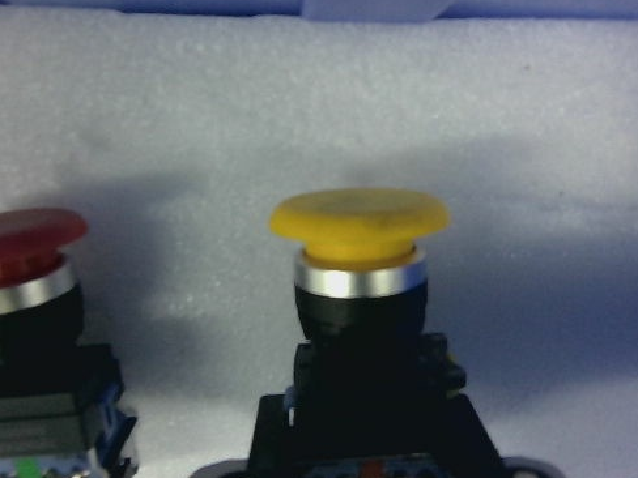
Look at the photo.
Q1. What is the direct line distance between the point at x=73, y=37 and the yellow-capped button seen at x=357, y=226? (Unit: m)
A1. 0.09 metres.

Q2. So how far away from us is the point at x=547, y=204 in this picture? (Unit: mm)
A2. 165 millimetres.

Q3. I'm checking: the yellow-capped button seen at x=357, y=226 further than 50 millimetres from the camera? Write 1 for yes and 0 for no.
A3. 1

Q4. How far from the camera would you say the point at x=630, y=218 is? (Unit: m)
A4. 0.17 metres.

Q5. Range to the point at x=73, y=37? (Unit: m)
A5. 0.15 metres.

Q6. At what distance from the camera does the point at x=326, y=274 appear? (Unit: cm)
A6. 13 centimetres.

